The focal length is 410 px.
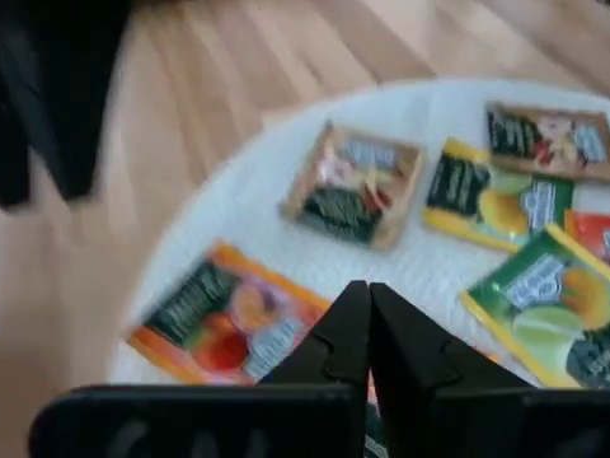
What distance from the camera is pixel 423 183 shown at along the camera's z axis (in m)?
0.230

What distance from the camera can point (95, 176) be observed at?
0.500 ft

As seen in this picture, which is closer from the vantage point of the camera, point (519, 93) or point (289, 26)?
point (519, 93)

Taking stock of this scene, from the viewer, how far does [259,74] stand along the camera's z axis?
0.308m

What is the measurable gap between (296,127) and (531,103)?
159mm

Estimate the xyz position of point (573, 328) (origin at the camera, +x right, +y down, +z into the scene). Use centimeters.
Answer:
(12.1, 4.5, 17.4)

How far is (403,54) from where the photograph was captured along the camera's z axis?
0.311 meters

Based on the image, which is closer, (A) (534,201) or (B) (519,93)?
(A) (534,201)

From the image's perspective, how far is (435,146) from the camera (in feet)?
0.807

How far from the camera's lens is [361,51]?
1.035 ft

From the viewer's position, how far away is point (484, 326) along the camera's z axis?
0.181 meters

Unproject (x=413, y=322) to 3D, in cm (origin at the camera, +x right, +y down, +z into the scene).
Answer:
(2.2, 1.8, 8.0)

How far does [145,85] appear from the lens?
0.310 meters

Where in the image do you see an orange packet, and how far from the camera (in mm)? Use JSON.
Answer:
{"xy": [226, 317], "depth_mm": 194}

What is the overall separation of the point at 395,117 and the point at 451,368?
0.746ft

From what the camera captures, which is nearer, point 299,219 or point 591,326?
point 591,326

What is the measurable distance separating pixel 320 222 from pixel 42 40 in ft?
0.448

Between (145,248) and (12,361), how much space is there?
0.249 feet
